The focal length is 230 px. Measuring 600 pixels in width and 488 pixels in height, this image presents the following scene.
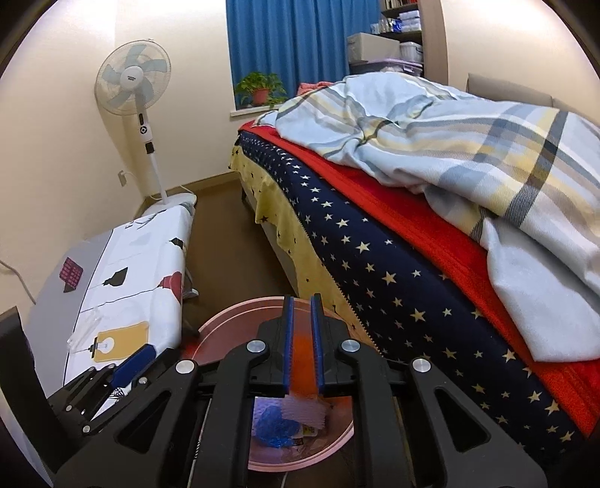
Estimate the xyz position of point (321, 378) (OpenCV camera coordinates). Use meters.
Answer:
(0.007, 0.043, 0.067)

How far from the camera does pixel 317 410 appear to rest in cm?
35.6

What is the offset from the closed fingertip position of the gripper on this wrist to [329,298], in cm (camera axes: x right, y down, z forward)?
(4.3, 4.2, 20.9)

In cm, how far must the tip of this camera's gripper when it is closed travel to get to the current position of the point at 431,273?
10.4

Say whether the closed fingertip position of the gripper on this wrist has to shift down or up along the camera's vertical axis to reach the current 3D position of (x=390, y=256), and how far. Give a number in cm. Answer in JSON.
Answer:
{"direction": "up", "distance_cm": 2.8}

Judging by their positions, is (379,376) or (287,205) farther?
(287,205)

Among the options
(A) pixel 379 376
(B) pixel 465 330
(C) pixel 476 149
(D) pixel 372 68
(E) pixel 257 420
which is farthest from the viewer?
(D) pixel 372 68

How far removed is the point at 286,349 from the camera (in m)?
0.08

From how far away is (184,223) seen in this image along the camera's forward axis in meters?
0.52

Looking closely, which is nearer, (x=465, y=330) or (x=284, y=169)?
(x=465, y=330)

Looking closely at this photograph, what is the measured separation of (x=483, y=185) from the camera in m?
0.13

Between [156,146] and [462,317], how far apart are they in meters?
1.66

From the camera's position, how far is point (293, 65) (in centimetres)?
171.5

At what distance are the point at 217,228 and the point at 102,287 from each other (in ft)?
2.75

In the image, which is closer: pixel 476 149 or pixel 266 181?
pixel 476 149

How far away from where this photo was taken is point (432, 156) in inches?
8.22

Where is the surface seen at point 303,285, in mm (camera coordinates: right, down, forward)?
(7, 67, 392)

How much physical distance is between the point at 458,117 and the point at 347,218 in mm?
199

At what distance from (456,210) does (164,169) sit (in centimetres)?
162.9

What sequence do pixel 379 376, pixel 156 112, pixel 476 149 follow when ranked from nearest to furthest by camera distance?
pixel 379 376
pixel 476 149
pixel 156 112

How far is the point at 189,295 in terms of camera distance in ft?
2.45

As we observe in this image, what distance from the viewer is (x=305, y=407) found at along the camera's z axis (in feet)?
1.16

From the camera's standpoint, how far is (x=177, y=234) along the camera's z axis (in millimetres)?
462

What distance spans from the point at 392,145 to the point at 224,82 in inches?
55.30

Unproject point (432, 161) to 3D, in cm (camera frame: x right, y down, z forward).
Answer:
(12.2, -7.7, 17.5)

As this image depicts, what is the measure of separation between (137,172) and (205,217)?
25.78 inches

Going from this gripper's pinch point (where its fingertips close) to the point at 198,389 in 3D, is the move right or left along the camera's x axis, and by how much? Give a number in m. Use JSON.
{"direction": "left", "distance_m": 0.035}
